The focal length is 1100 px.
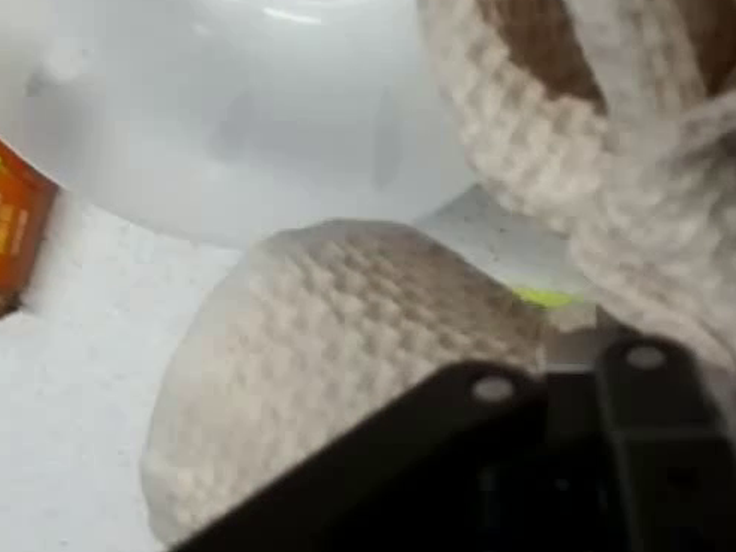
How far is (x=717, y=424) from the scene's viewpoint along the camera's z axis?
109mm

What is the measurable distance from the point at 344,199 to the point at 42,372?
7.50 inches

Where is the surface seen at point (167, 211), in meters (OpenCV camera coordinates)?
(-0.069, -0.023, 0.392)

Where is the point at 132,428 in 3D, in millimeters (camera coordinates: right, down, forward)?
(-106, 69, 515)

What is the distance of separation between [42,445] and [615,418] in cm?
46.2

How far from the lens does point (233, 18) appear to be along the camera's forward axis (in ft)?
1.25

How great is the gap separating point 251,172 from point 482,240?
0.299 feet

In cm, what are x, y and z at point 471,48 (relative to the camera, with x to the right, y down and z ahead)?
(1.5, -3.3, 15.4)

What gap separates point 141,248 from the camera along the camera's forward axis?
0.46 m

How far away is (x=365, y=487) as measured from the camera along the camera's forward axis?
0.350 ft

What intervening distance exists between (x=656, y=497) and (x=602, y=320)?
5.5cm

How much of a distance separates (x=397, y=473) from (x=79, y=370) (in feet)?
1.36

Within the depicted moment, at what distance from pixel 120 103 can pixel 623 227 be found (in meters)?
0.27

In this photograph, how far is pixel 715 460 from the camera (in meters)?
0.10

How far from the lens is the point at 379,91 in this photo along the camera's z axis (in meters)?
0.38

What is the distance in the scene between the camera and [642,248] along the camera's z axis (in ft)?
0.46

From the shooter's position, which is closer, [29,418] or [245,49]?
[245,49]

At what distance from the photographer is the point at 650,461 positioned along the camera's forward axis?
101 millimetres

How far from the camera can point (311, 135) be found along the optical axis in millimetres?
391
